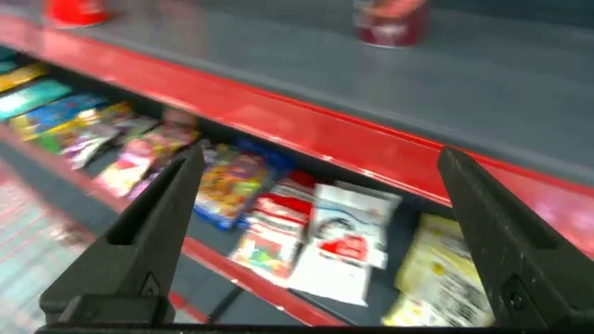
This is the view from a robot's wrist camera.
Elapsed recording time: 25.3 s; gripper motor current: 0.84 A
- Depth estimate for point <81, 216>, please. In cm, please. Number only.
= 115.2
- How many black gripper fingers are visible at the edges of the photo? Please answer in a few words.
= Two gripper fingers.
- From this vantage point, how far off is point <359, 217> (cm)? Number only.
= 59.2
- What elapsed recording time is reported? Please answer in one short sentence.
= The reported elapsed recording time is 25.3 s.
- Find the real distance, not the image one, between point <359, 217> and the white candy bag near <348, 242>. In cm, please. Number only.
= 5.8
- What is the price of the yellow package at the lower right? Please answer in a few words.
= The photo cannot tell.
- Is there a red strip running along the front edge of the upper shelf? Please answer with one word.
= Yes
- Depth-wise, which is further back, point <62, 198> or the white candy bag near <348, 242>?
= point <62, 198>
